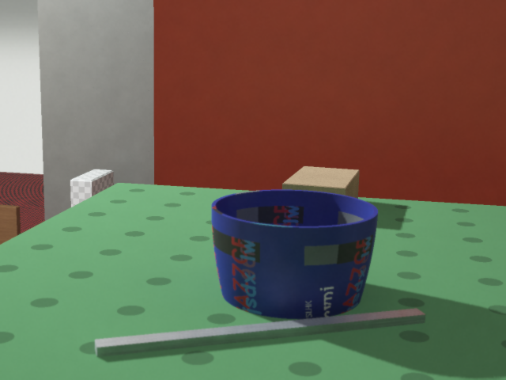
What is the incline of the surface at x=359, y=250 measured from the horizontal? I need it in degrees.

85 degrees

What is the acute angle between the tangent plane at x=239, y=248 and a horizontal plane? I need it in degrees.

85 degrees

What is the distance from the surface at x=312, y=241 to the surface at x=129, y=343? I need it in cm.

12 cm

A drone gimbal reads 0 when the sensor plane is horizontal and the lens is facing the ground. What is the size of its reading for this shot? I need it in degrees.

78 degrees

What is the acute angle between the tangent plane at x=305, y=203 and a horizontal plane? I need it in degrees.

87 degrees

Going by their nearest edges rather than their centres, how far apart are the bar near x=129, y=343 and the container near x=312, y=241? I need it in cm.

1 cm

